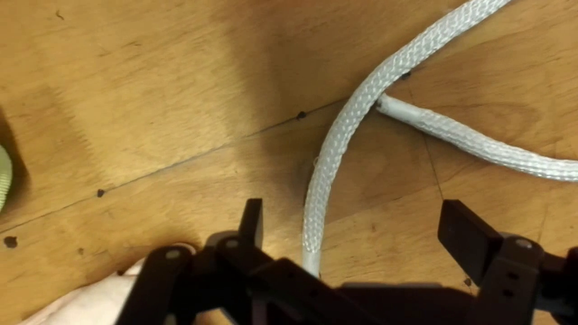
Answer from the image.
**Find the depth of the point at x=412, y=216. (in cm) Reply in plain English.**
The distance between the lens and the point at x=412, y=216 is 22.5 centimetres.

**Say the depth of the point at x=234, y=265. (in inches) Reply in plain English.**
The distance from the camera to the point at x=234, y=265 is 4.1 inches.

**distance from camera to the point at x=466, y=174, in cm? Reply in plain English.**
The depth of the point at x=466, y=174 is 21.8 centimetres.

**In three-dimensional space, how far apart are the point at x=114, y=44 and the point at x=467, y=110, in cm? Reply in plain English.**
From the point at x=114, y=44 to the point at x=467, y=110 it is 22.2 centimetres.

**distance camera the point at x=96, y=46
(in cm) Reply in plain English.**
From where the picture was taken, the point at x=96, y=46 is about 20.2 centimetres away.

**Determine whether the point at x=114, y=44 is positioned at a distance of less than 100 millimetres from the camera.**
No

